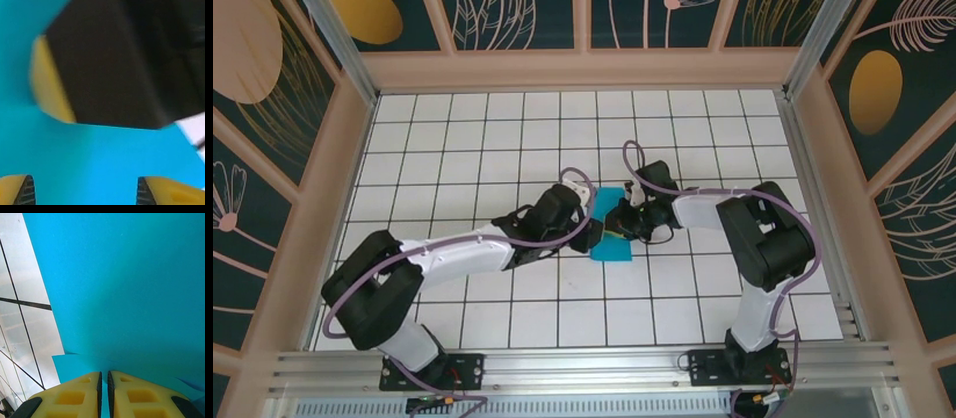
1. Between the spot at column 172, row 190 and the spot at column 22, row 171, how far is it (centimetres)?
Around 10.4 cm.
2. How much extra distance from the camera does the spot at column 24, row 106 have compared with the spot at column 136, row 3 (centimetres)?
Around 4.5 cm.
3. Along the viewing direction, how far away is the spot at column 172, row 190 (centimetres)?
Around 8.4 cm.
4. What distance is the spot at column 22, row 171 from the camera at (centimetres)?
Around 17.4 cm.
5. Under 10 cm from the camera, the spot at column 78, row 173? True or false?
False.
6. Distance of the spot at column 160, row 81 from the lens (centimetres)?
Around 13.2 cm.
